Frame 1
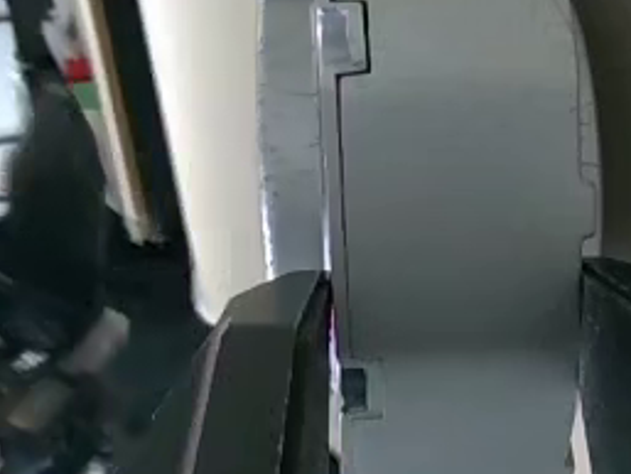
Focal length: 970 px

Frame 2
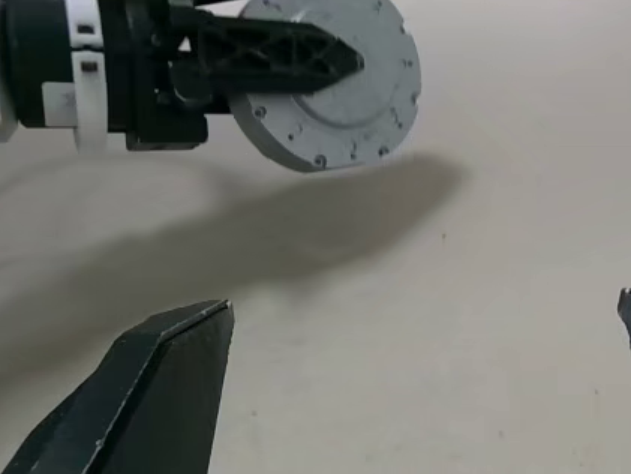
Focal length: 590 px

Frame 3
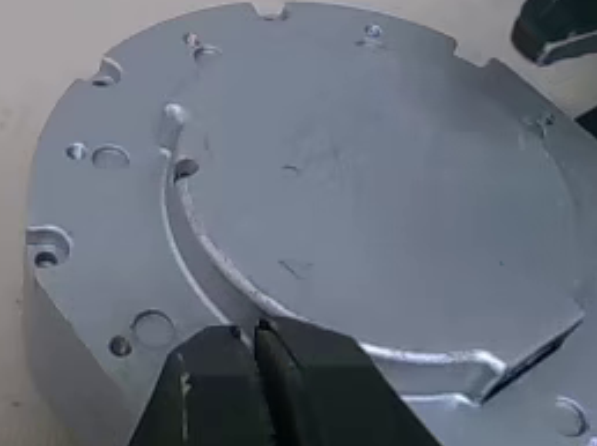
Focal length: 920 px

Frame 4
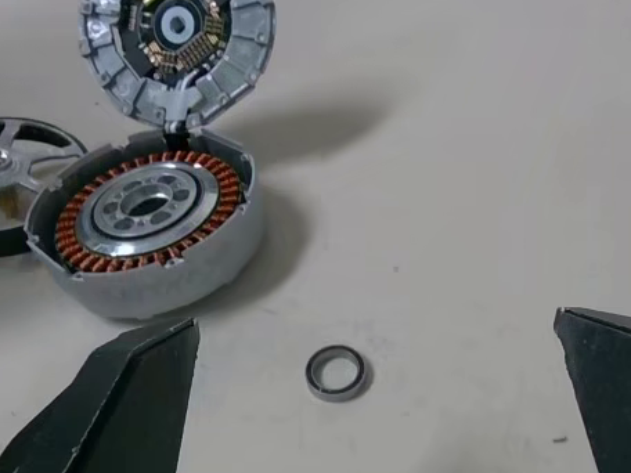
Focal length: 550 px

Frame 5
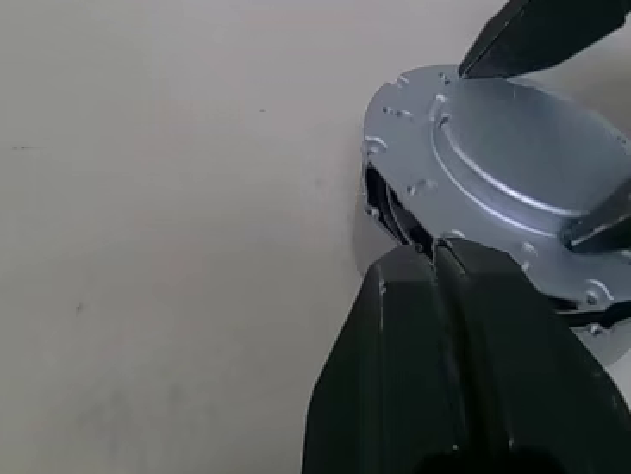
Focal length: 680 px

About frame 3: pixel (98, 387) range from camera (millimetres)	104
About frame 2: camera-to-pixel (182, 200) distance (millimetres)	344
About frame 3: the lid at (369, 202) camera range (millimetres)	122
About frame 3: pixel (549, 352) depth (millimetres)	118
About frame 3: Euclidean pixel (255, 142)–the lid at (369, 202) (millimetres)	17
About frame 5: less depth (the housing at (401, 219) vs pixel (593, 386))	pixel (593, 386)
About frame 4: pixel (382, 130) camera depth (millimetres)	288
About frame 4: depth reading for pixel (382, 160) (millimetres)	267
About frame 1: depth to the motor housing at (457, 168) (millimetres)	91
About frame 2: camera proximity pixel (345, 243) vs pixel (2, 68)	pixel (2, 68)
